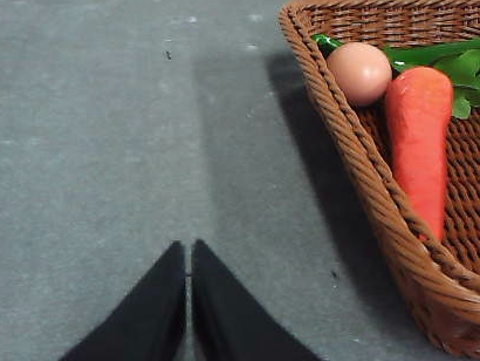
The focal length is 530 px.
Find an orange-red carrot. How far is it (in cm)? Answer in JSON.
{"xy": [419, 144], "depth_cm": 29.2}
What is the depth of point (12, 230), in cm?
29.3
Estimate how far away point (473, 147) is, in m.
0.345
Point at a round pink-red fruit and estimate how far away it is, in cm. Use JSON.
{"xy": [358, 72], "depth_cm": 35.3}
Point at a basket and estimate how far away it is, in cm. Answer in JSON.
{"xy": [356, 149], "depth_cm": 25.4}
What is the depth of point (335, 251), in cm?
28.4
